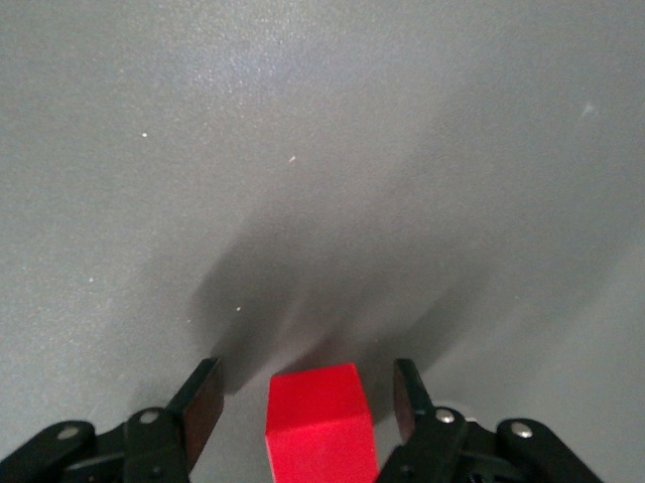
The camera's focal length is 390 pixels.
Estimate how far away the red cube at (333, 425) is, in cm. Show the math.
Real span ≈ 3.3 cm
Opposite edges: (265, 433), (372, 421)
Span in pixels = √((372 - 265)² + (433 - 421)²) = 108 px
Depth = focal length · real span / span in pixels = 390 · 3.3 / 108 = 11.9 cm
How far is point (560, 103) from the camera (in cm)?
14.1
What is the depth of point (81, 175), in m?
0.130
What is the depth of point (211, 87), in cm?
12.9
